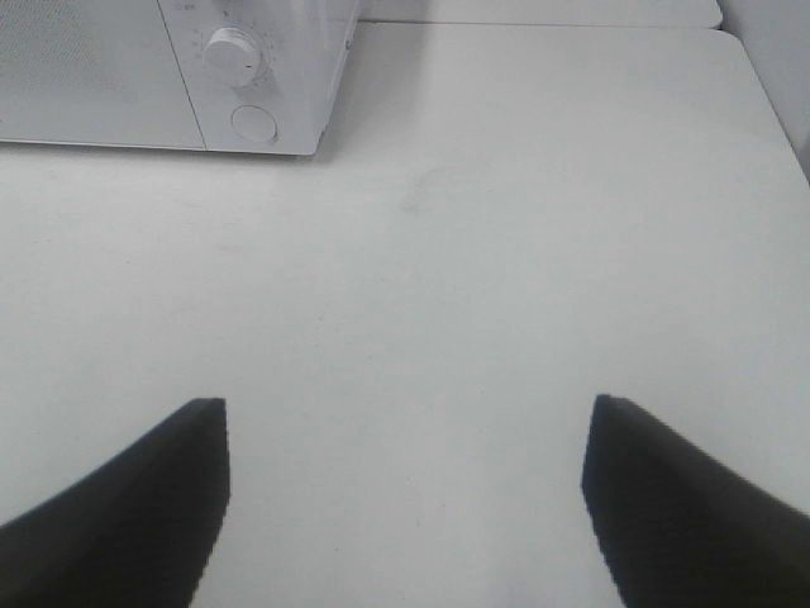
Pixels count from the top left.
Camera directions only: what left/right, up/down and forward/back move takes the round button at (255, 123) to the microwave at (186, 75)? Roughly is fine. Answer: left 4 cm; up 3 cm; back 3 cm
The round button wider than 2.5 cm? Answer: yep
